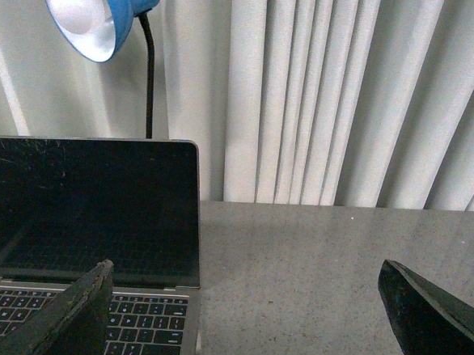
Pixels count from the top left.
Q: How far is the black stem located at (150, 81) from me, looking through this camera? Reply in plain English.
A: The black stem located at (150, 81) has a depth from the camera of 45.7 cm.
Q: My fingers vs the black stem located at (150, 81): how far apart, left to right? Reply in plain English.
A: Centering the tool tip on the black stem located at (150, 81) calls for a sideways translation of 10.3 cm to the left.
